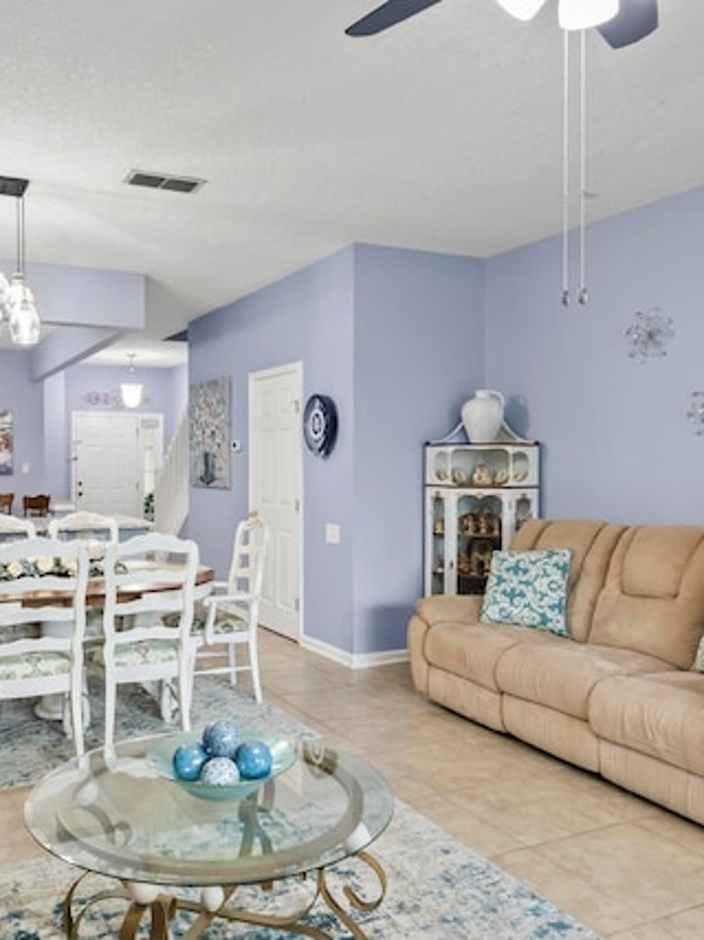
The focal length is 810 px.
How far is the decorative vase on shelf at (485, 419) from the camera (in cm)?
516.4
